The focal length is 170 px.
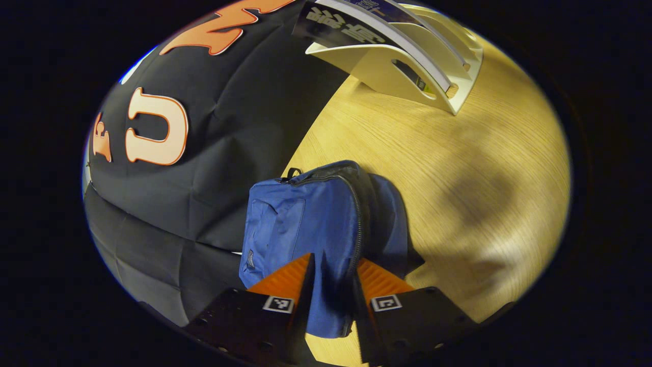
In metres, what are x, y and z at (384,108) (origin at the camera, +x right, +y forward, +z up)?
(0.127, 0.297, 0.196)

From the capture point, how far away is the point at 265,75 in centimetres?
34.4

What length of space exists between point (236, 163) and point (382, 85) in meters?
0.550

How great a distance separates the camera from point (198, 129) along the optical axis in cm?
36.9

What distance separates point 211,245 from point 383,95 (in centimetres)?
96.1

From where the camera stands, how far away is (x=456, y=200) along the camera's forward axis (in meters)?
0.156

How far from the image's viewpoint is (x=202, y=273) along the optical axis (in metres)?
0.504

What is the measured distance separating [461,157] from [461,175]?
29 millimetres

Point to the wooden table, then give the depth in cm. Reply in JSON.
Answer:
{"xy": [458, 168], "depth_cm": 16.0}

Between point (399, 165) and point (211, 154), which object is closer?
point (399, 165)

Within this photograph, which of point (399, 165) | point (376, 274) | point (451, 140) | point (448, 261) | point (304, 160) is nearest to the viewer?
point (376, 274)

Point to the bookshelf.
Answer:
(402, 66)

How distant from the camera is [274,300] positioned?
64mm

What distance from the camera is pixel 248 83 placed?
33.9cm

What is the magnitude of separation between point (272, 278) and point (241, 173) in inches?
23.16

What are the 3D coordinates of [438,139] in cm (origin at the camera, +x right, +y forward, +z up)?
(16.9, 19.1, 8.3)

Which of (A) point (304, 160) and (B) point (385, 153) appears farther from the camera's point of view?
(A) point (304, 160)

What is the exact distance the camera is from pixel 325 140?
467 millimetres

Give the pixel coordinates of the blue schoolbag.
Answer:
(300, 219)

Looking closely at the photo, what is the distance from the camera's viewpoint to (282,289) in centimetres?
8.2
